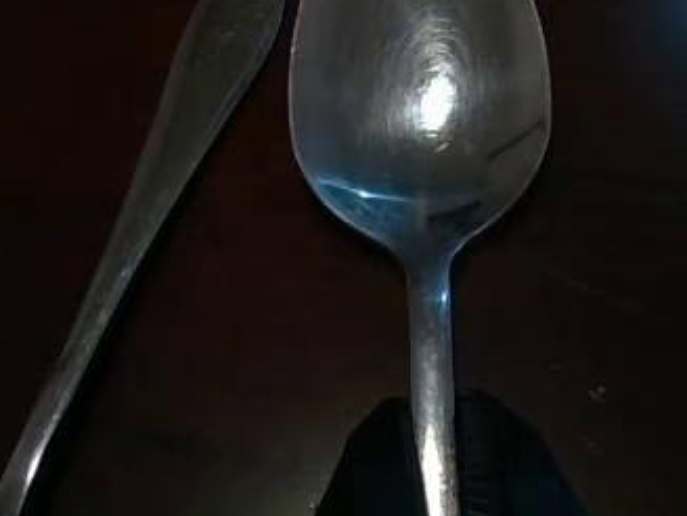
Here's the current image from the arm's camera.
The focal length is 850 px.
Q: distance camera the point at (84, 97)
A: about 0.137m
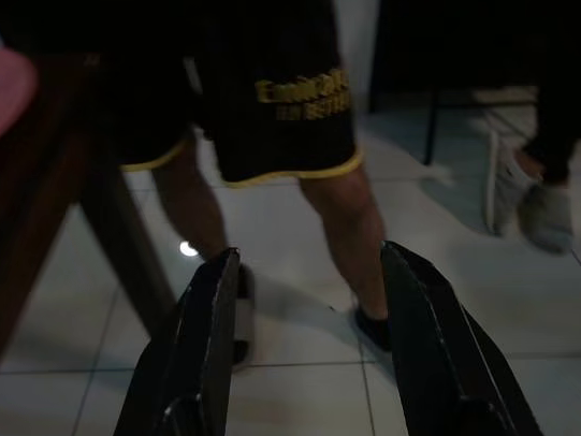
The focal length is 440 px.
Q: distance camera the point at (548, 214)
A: about 1.113m
